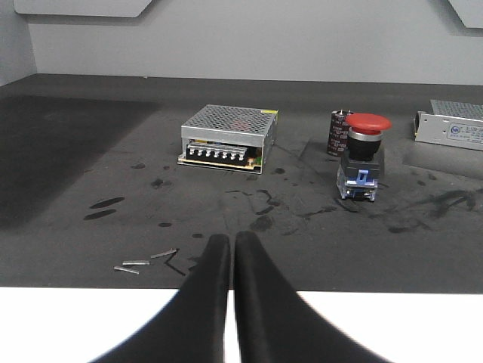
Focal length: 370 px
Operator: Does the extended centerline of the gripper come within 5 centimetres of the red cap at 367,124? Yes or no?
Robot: No
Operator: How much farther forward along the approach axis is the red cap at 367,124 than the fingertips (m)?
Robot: 0.217
